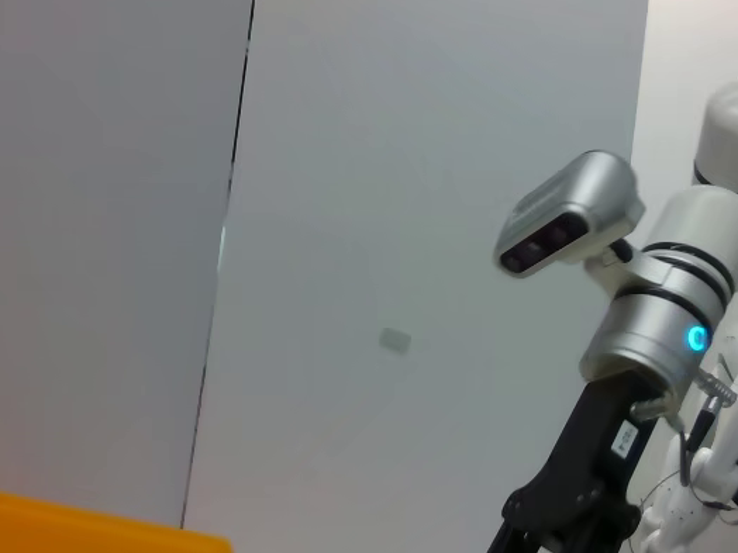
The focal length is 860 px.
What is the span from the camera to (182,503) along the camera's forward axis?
886mm

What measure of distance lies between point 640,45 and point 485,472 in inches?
16.84

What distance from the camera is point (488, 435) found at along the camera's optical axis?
817 millimetres

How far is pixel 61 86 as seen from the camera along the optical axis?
2.086ft

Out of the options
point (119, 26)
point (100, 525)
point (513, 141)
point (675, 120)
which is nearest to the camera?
point (100, 525)

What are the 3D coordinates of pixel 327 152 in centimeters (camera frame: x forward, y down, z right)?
(87.5, -12.6, -4.2)

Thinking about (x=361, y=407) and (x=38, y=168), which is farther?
(x=361, y=407)

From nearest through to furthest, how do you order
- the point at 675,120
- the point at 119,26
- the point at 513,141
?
the point at 119,26 → the point at 513,141 → the point at 675,120

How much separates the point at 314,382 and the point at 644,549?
135.6 centimetres

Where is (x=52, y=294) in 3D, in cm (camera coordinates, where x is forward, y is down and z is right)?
(65.3, 1.4, -23.9)

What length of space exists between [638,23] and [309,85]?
324 mm

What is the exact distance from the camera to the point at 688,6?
2563 mm

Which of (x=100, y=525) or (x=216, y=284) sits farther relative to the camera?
(x=216, y=284)

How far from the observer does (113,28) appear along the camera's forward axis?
2.258 ft

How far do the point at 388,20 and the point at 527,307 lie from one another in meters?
0.321

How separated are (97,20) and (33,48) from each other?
3.16 inches

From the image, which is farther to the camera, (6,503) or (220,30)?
(220,30)

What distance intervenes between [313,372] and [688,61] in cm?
209.0

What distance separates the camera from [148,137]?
75.2 centimetres

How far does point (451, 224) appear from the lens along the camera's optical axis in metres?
0.840

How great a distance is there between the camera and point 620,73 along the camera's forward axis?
2.669 feet

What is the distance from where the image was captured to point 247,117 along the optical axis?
89.8 centimetres

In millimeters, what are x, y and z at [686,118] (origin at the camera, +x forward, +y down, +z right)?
(2543, -463, 930)
